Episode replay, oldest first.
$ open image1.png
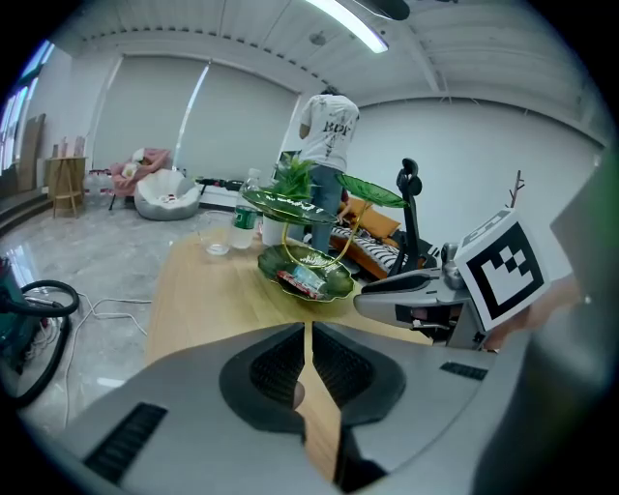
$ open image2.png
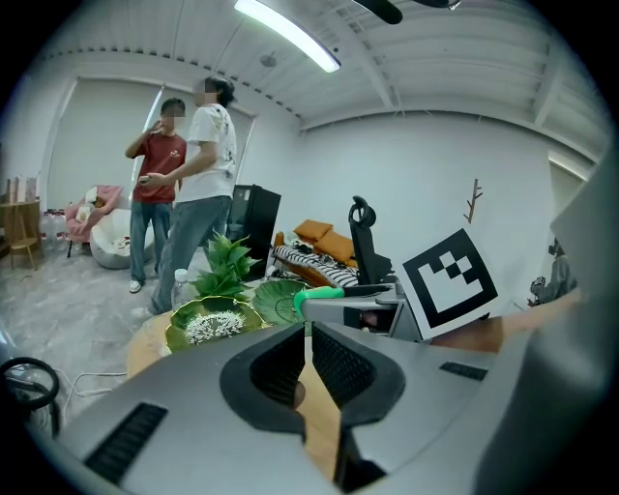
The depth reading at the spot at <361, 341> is 7 centimetres.
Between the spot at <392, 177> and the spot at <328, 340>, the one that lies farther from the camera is the spot at <392, 177>.
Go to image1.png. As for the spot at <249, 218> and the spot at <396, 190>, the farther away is the spot at <396, 190>.
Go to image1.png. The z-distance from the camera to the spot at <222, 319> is 20 centimetres.
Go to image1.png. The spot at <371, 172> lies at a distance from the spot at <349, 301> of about 241 centimetres.
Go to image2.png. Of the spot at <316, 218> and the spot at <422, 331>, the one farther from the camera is the spot at <316, 218>.
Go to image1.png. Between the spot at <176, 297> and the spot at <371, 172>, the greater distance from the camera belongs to the spot at <371, 172>.
